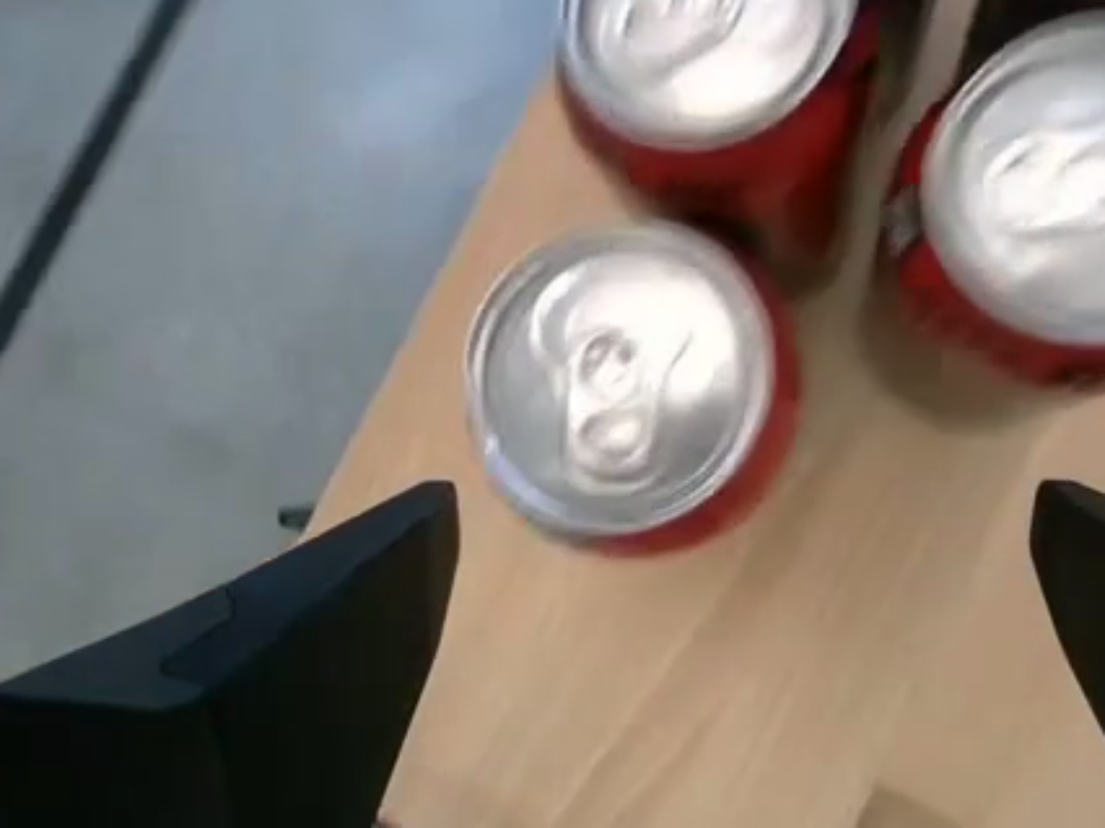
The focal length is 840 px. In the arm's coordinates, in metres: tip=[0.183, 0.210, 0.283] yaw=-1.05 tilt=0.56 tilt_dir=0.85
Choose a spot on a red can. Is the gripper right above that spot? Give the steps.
Red can: pixel (717, 50)
Going straight down, the gripper lands at: (792, 519)
Error right in the picture ~ -0.004 m
Error up in the picture ~ 0.078 m
Picture right, in the arm's axes = (cos(yaw), sin(yaw)) = (cos(-1.05), sin(-1.05)) = (0.498, -0.867)
Picture up, in the arm's axes = (-sin(yaw), cos(yaw)) = (0.867, 0.498)
Move = error right * picture right + error up * picture up = -0.004 * (0.498, -0.867) + 0.078 * (0.867, 0.498) = (0.066, 0.042) m
Goal = tip + move = (0.183, 0.210) + (0.066, 0.042) = (0.249, 0.252) m
Distance to move = sqrt(0.066**2 + 0.042**2) = 0.078 m
Lined up (within 0.02 m)? 0.078 >= 0.02, so no
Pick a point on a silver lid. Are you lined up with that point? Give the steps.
Silver lid: pixel (618, 343)
Going straight down, the gripper lands at: (792, 519)
Error right in the picture ~ -0.021 m
Error up in the picture ~ 0.029 m
Picture right, in the arm's axes = (cos(yaw), sin(yaw)) = (cos(-1.05), sin(-1.05)) = (0.498, -0.867)
Picture up, in the arm's axes = (-sin(yaw), cos(yaw)) = (0.867, 0.498)
Move = error right * picture right + error up * picture up = -0.021 * (0.498, -0.867) + 0.029 * (0.867, 0.498) = (0.015, 0.033) m
Goal = tip + move = (0.183, 0.210) + (0.015, 0.033) = (0.198, 0.243) m
Distance to move = sqrt(0.015**2 + 0.033**2) = 0.036 m
Lined up (within 0.02 m)? 0.036 >= 0.02, so no
